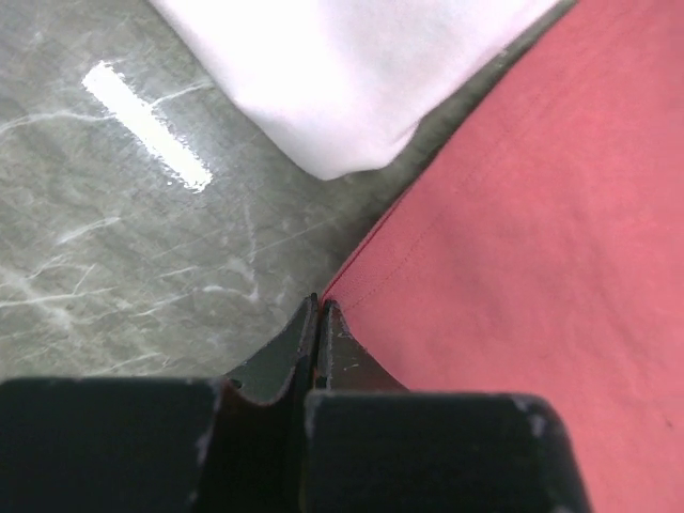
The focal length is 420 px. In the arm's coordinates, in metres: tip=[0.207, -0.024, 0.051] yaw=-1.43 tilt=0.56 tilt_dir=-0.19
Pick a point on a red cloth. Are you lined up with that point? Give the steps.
Red cloth: pixel (524, 271)
Spot straight below the gripper: (309, 265)
Error right in the picture ≈ 0.109 m
Error up in the picture ≈ -0.010 m
Picture right, in the arm's axes = (cos(yaw), sin(yaw)) = (cos(-1.43), sin(-1.43)) = (0.140, -0.990)
Picture up, in the arm's axes = (-sin(yaw), cos(yaw)) = (0.990, 0.140)
Move = error right × picture right + error up × picture up = 0.109 × (0.140, -0.990) + (-0.010) × (0.990, 0.140) = (0.005, -0.109) m
Target = tip + move = (0.207, -0.024) + (0.005, -0.109) = (0.212, -0.133) m
Distance to move = √(0.005² + (-0.109)²) = 0.109 m
Lined up (within 0.02 m)? 0.109 ≥ 0.02, so no
